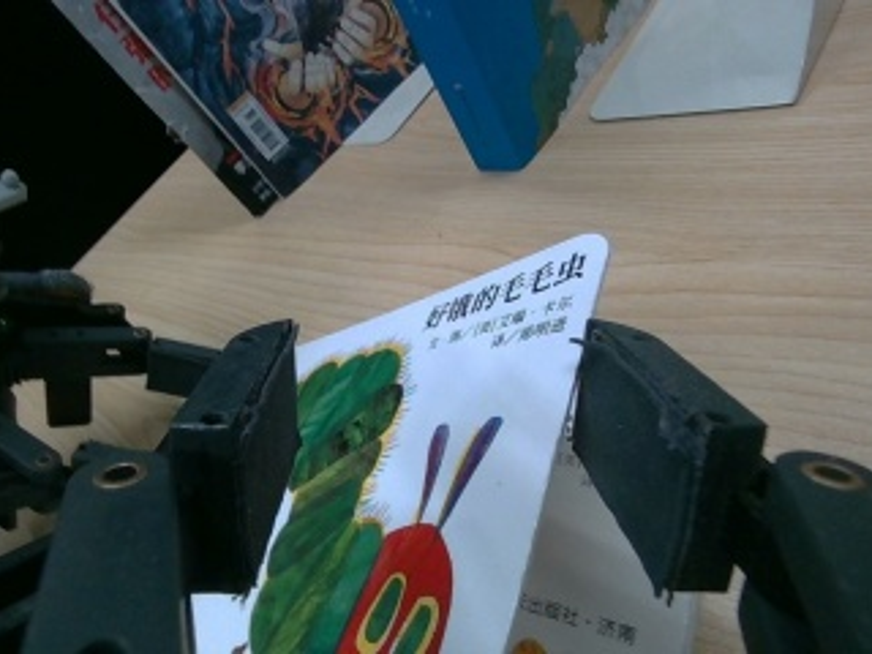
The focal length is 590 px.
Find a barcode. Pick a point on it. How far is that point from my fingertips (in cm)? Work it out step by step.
Where the fingertips would meet: pixel (435, 361), depth ~ 11.2 cm
Barcode: pixel (246, 113), depth ~ 37.3 cm
Ahead = object depth - fingertip depth = 37.3 - 11.2 = 26.1 cm
Right of the fingertips ~ -9.8 cm
Down from the fingertips ~ -14.1 cm
Total distance = sqrt(ahead**2 + right**2 + down**2) = sqrt(26.1**2 + (-9.8)**2 + (-14.1)**2) = 31.2 cm
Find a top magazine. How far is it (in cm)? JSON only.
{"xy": [290, 66], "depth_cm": 37.8}
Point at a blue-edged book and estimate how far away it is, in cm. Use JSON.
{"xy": [516, 53], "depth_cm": 25.5}
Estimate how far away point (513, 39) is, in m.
0.252
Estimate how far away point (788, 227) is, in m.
0.186
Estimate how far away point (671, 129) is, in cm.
24.3
